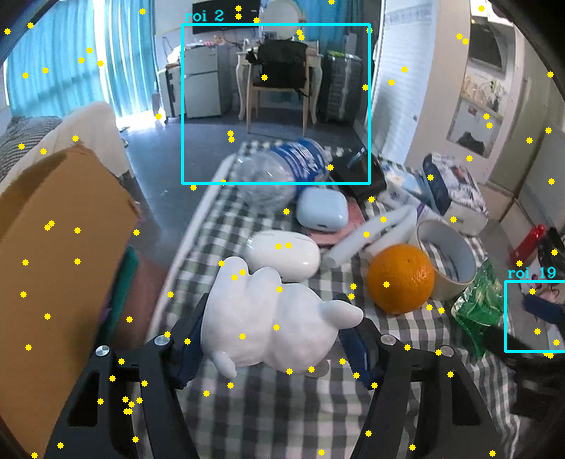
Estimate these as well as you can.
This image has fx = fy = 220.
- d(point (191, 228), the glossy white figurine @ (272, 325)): 179mm
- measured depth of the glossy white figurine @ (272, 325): 83mm
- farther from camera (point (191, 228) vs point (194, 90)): point (194, 90)
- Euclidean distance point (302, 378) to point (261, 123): 2049mm
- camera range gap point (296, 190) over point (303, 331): 130mm
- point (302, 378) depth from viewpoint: 124mm
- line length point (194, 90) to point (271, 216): 2257mm
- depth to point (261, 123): 1791mm
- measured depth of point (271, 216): 226mm
